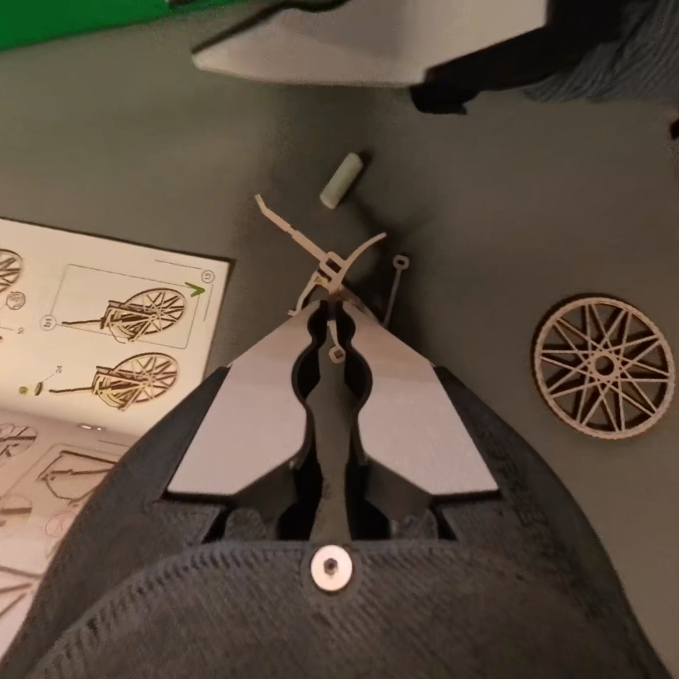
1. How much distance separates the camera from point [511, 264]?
Around 6.7 in.
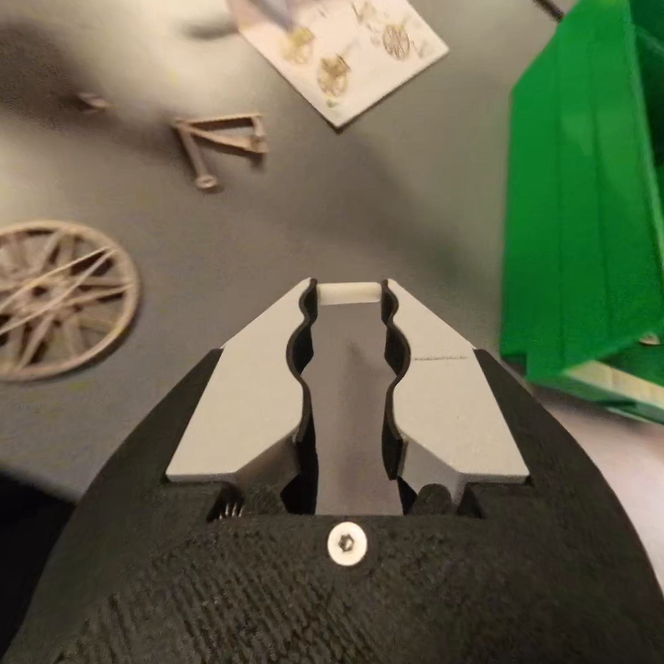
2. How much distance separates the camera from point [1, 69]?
Around 6.3 in.
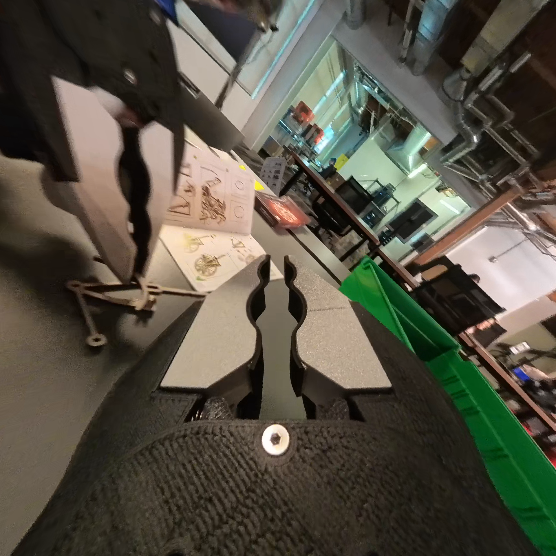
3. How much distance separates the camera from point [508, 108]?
Around 131.2 in.
